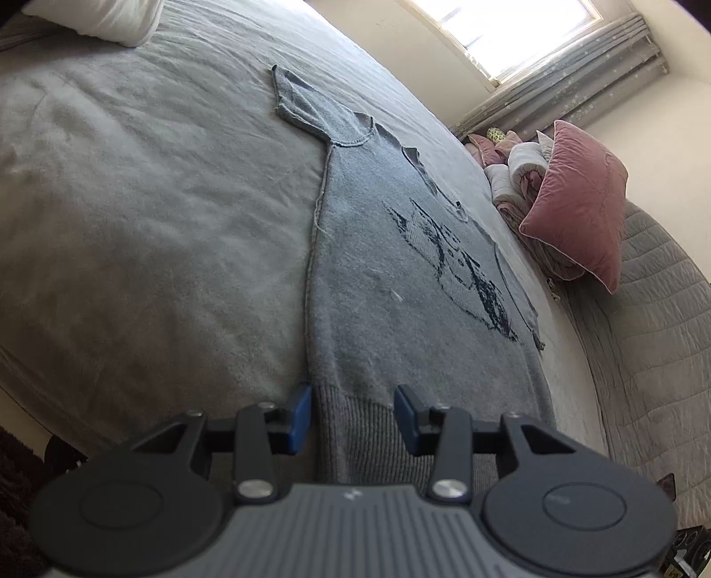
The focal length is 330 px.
The depth of the grey knit sweater seen at (400, 275) is 27.7 cm.
A straight line from the bed seen at (133, 200) to the grey knit sweater seen at (400, 275) would be 21.0 cm long.
Checking the point at (315, 566) against the bed seen at (133, 200), the farther from the camera turns out to be the bed seen at (133, 200).
Between the point at (617, 456) and the point at (257, 313), the distance is 102.5 cm.
The depth at the point at (588, 234) is 85.3 cm.
The depth of the point at (617, 456) is 65.2 cm.
